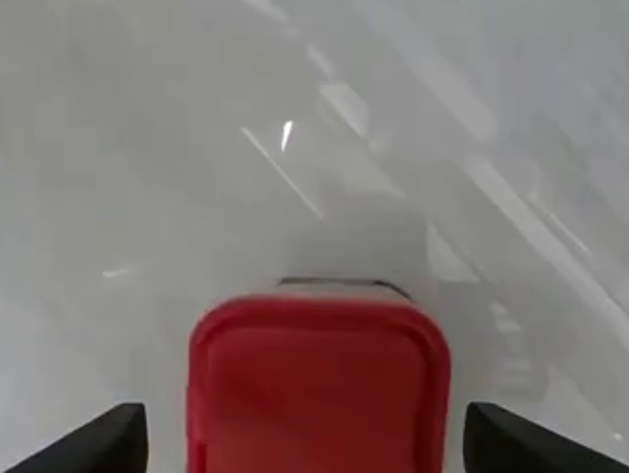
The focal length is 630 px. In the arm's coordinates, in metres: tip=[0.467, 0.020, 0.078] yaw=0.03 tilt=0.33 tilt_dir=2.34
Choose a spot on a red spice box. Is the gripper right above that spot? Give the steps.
Red spice box: pixel (317, 462)
Going straight down, the gripper lands at: (312, 435)
Offset right in the image ≈ 0.001 m
Offset up in the image ≈ -0.004 m
Image right, in the arm's axes = (cos(yaw), sin(yaw)) = (cos(0.03), sin(0.03)) = (1.000, 0.030)
Image up, in the arm's axes = (-sin(yaw), cos(yaw)) = (-0.030, 1.000)
Move = offset right × image right + offset up × image up = 0.001 × (1.000, 0.030) + (-0.004) × (-0.030, 1.000) = (0.001, -0.004) m
Target = tip + move = (0.467, 0.020) + (0.001, -0.004) = (0.468, 0.016) m
Length of the move = √(0.001² + (-0.004)²) = 0.004 m
Lined up (within 0.02 m)? 0.004 < 0.02, so yes
